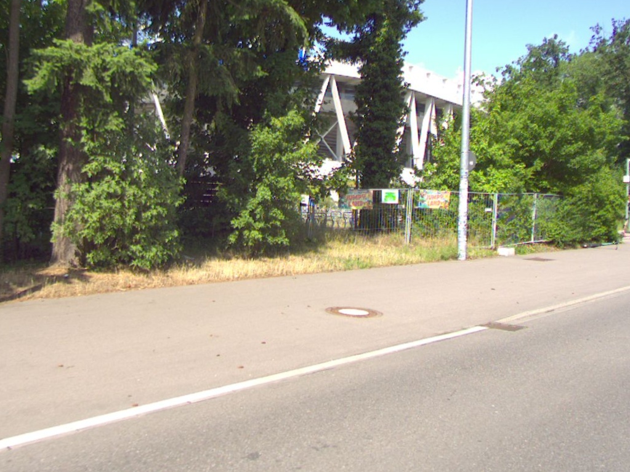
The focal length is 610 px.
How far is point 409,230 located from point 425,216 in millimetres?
3729

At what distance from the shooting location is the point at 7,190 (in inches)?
441

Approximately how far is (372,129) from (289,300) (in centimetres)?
1352

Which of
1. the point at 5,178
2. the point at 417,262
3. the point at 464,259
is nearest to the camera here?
the point at 5,178

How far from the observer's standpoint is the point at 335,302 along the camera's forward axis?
1014 centimetres

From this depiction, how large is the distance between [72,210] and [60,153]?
1176mm

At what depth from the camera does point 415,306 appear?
1022 centimetres

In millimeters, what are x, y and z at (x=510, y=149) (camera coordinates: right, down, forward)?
(7562, -3322, 25726)

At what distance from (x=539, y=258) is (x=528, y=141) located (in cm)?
832

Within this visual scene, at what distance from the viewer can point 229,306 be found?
29.8 feet

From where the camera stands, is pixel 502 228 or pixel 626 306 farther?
pixel 502 228

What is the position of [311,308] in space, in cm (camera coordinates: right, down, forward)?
(-8, 105, 942)

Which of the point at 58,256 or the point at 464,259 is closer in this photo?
the point at 58,256

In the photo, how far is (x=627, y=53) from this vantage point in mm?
61003

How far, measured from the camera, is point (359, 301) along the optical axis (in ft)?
33.9

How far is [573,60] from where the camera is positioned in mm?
71962

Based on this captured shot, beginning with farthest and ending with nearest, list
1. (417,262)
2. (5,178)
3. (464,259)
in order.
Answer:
(464,259)
(417,262)
(5,178)

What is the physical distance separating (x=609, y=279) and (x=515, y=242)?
7433 mm

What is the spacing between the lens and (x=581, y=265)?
1895 centimetres

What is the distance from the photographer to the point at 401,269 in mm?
15364

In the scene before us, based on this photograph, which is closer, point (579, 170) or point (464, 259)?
point (464, 259)

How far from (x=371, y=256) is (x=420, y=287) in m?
4.47

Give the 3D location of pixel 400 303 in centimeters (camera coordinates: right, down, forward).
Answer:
(133, 104, 1031)
